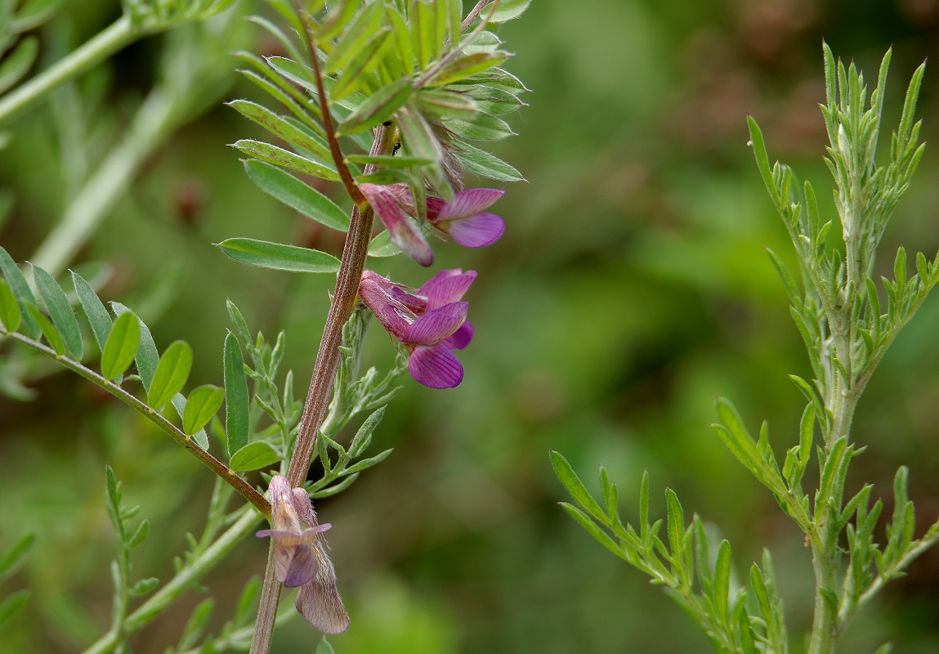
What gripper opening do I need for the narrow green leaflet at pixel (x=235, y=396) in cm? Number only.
0.3

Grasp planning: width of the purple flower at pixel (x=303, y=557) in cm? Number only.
0.7

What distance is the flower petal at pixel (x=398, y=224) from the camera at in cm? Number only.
17.2

